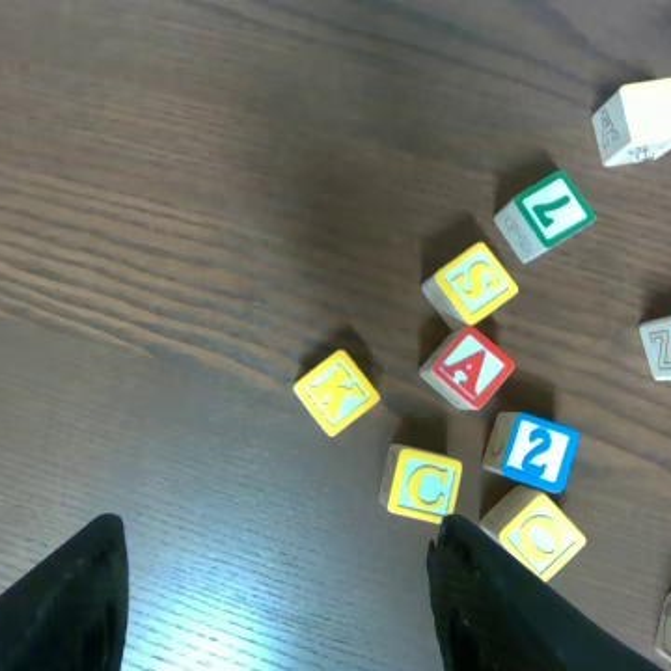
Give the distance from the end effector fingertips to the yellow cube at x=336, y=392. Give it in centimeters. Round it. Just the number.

19

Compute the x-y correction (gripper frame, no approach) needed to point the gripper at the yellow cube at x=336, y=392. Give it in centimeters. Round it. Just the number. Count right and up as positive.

3, -8

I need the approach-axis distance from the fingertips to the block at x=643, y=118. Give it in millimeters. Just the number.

237

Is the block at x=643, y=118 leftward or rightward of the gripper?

right

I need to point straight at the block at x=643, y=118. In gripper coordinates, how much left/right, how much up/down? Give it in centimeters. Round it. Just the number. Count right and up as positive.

18, 4

